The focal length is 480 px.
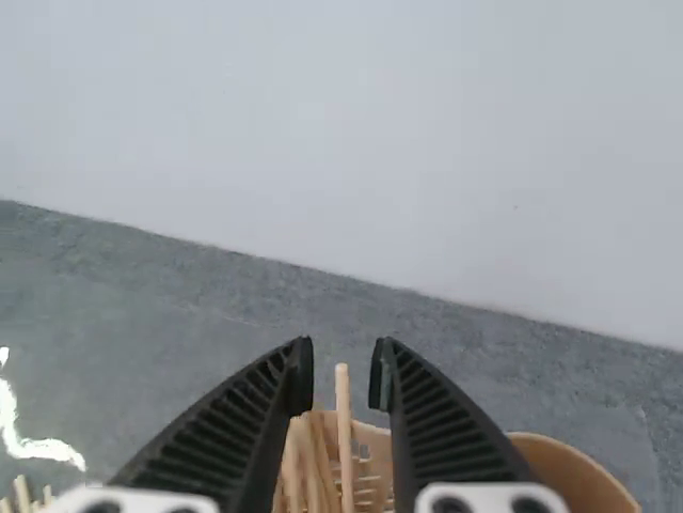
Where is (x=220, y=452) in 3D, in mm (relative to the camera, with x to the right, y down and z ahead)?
(-23, 35, 86)

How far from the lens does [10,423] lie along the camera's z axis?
355mm

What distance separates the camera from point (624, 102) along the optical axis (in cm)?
35.6

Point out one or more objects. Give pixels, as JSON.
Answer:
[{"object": "basket", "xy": [362, 448]}]

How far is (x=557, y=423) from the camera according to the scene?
40.0 cm

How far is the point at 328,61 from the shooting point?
380 millimetres

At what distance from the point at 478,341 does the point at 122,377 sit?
12.36 inches

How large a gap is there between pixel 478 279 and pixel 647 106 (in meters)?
0.211

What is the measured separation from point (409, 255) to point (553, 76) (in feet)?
0.689

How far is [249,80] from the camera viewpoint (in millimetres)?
403

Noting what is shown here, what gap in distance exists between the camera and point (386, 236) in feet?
1.580

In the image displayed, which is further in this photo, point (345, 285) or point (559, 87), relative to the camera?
point (345, 285)

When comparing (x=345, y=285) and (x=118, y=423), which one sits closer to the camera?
(x=118, y=423)

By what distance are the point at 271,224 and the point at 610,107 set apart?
322 mm

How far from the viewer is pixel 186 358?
411 mm

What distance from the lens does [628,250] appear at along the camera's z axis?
1.426 feet

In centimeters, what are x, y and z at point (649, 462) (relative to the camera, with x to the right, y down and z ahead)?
(23.7, 16.3, 38.3)
